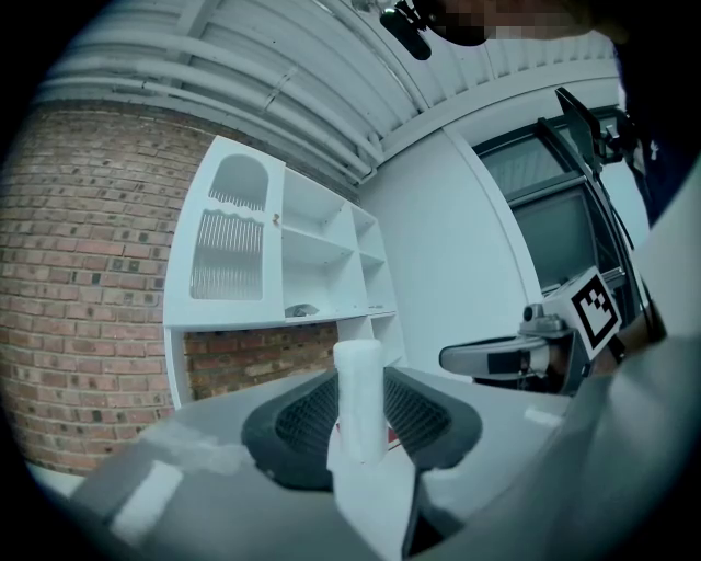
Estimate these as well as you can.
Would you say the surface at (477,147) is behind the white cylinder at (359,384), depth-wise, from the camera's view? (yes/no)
yes

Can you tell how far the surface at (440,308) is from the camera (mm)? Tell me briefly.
Maybe 1030 mm.

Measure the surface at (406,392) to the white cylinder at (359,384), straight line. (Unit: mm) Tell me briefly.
About 33 mm apart.

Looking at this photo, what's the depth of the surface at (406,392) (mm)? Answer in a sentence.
Its depth is about 77 mm.

